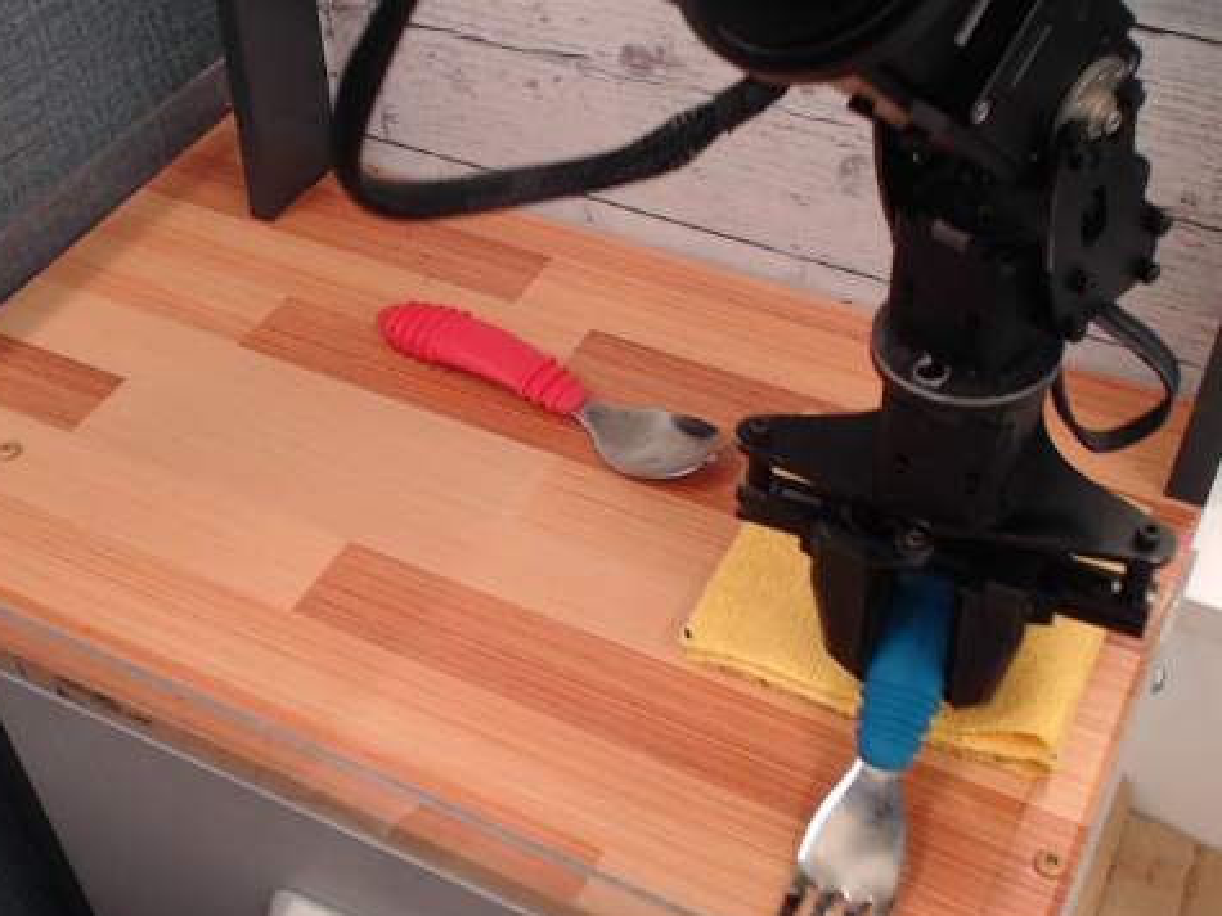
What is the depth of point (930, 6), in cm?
21.0
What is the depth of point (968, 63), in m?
0.253
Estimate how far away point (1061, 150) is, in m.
0.270
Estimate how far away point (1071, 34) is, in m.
0.257
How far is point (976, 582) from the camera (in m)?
0.376
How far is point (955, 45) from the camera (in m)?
0.246
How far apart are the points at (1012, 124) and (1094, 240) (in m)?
0.049
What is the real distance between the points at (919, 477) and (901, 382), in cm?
3.4
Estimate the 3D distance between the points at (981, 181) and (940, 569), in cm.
10.5
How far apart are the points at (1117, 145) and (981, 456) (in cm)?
8.0
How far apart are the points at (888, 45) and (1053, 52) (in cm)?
5.5
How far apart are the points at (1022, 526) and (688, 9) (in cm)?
16.7
